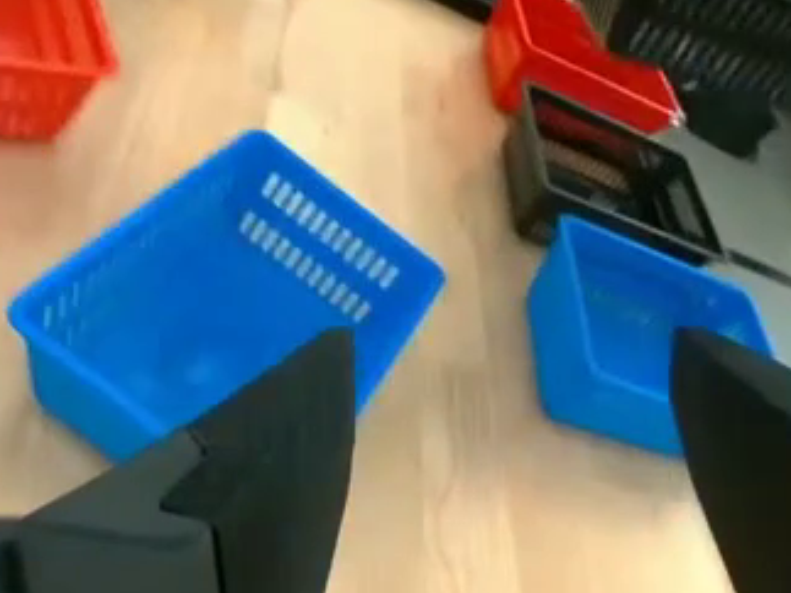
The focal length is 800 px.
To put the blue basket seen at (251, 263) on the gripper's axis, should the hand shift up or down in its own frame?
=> down
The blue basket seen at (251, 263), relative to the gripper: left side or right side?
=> left
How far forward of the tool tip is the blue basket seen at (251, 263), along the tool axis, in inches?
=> 10.1 inches
